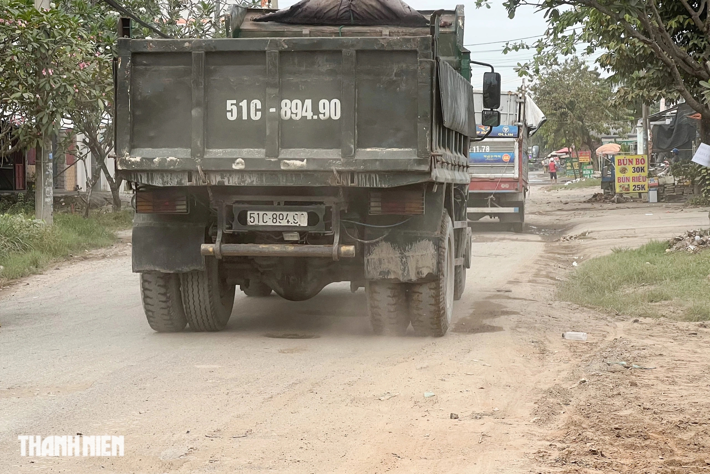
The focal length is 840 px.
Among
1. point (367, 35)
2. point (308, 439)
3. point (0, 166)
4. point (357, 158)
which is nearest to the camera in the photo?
point (308, 439)

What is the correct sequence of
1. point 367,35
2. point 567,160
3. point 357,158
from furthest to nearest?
point 567,160 > point 367,35 > point 357,158

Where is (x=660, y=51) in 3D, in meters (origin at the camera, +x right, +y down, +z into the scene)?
(3.87, -2.35, 10.62)

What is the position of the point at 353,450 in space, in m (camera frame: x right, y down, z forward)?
(-0.01, 1.05, 4.13)

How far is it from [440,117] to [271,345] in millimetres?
2261

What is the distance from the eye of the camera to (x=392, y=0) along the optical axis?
8.10 metres

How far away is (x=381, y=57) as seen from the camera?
6.18 metres

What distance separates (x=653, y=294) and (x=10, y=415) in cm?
668

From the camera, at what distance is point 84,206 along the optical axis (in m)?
19.2

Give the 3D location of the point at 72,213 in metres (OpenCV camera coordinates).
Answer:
(-6.23, -0.51, 18.47)

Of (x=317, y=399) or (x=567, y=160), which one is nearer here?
(x=317, y=399)

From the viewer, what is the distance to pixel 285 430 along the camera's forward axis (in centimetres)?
444

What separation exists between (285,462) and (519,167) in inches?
617

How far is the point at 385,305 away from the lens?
689 centimetres

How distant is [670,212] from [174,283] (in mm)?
17632

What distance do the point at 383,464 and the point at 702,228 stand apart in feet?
39.6

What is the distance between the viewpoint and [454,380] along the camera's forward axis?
5.60 metres

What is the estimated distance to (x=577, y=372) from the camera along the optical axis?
5.87 metres

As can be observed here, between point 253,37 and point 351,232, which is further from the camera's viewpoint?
point 253,37

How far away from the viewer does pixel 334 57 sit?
6215mm

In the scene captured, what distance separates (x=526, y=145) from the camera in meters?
20.3

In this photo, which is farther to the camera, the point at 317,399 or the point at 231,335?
the point at 231,335

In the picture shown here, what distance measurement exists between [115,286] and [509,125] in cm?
1112
